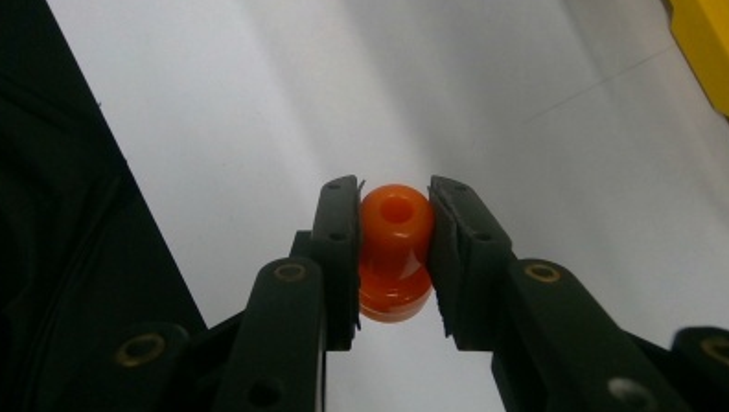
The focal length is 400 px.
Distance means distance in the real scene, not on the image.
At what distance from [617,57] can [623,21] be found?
0.064 ft

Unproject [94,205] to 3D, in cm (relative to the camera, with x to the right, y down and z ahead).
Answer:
(-23.1, -0.1, 33.8)

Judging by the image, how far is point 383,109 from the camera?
0.22 m

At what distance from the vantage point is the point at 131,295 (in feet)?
1.06

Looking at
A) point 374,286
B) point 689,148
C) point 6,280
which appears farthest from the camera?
point 6,280

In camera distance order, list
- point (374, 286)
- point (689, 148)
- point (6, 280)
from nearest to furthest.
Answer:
1. point (374, 286)
2. point (689, 148)
3. point (6, 280)

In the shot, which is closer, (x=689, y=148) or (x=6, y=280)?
(x=689, y=148)

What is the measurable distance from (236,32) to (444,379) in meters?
0.23

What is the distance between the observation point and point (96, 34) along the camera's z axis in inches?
9.04

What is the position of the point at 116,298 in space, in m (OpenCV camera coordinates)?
(-0.201, 0.075, 0.322)

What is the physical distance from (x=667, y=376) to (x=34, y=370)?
41.9 centimetres

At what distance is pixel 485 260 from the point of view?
76 millimetres

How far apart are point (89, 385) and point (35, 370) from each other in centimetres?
36.9

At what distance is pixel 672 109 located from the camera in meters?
0.21

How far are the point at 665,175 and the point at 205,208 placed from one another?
0.818 feet

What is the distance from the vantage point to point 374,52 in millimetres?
218

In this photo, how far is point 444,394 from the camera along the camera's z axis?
0.719 feet

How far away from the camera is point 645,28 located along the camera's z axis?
0.21 m

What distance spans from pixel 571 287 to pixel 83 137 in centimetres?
39.0

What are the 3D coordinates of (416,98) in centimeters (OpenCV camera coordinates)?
(2.9, -5.9, 21.7)

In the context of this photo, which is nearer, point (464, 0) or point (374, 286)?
point (374, 286)

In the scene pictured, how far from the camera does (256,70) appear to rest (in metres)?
0.22

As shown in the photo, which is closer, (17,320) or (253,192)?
(253,192)
